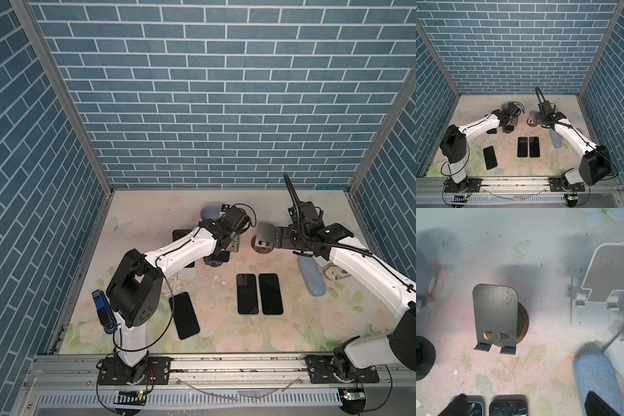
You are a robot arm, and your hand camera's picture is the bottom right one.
Prompt: From the wrist camera, does the black round-based phone stand at 418,357 show up left or right of the gripper?
Response: Left, judging by the image.

Prompt: How far ahead along the tool axis is the black round-based phone stand at 418,357 from the TCP?
Response: I'd say 15.9 centimetres.

Prompt: If the hand keeps moving straight where it points, how far until the fingertips are level with the light blue fabric case at 596,379?
Response: About 8.9 centimetres along the axis.

Prompt: need to line the fingers up with the light blue fabric case at 596,379, which way, left or right?
Response: Going by the photo, right.

